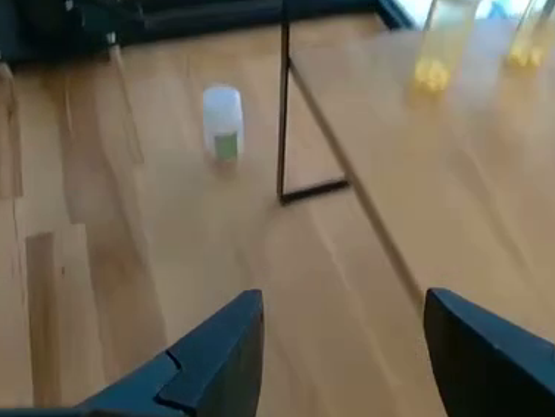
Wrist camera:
Question: For this image, determine the depth of the spot at pixel column 81, row 0. Tell me briefly.
Answer: Maybe 49.8 cm.

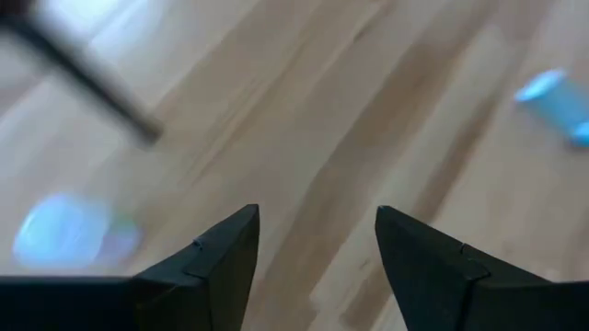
Question: For this image, determine the depth of the spot at pixel column 347, row 43. Tell me briefly.
Answer: Maybe 25.7 cm.

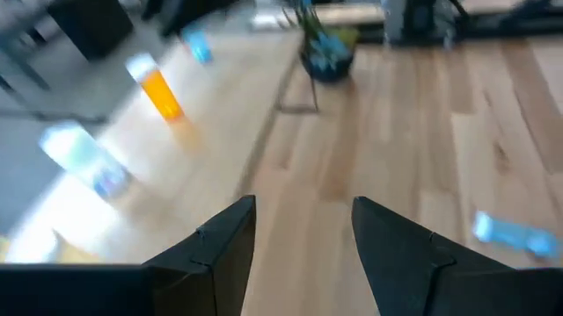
Question: For this image, determine the depth of the spot at pixel column 487, row 188. Tell me briefly.
Answer: Maybe 33.9 cm.

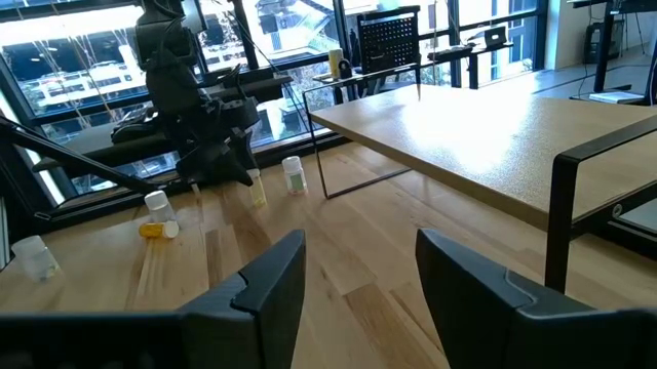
Question: For this image, determine the depth of the spot at pixel column 45, row 277. Tell me briefly.
Answer: Maybe 47.2 cm.

